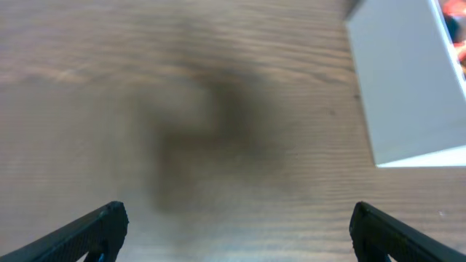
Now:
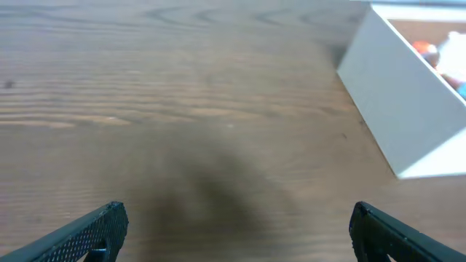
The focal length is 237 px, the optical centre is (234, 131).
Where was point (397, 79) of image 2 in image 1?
[409, 60]
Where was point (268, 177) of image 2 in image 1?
[238, 156]
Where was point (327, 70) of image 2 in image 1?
[334, 21]
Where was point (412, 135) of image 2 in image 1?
[403, 131]
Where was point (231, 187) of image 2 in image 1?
[198, 164]
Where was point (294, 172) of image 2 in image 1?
[267, 152]
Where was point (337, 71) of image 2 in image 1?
[346, 23]
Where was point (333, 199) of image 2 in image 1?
[302, 184]
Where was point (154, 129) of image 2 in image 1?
[119, 90]
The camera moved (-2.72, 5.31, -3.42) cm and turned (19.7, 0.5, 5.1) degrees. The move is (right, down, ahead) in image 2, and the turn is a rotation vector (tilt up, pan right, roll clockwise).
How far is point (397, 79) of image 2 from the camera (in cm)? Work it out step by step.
In image 1: (409, 60)
Lens distortion: small
With the camera's turn undone = (409, 60) rotated by (-19.7, -0.5, -5.1) degrees = (394, 129)
Disparity in y = 129 - 79 = 50 px
Pixels from centre = 129 - 131 = -2 px
Depth = (focal length · move down - pixels from centre · move ahead) / disparity = (237 · 5.31 - (-2) · (-3.42)) / 50 = (1258.47 - 6.84) / 50 = 1251.63 / 50 = 25.0 cm
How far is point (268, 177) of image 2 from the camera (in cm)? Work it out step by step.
In image 1: (238, 156)
Lens distortion: small
With the camera's turn undone = (238, 156) rotated by (-19.7, -0.5, -5.1) degrees = (243, 245)
Disparity in y = 245 - 177 = 68 px
Pixels from centre = 245 - 131 = 114 px
Depth = (focal length · move down - pixels from centre · move ahead) / disparity = (237 · 5.31 - 114 · (-3.42)) / 68 = (1258.47 - (-389.88)) / 68 = 1648.35 / 68 = 24.2 cm
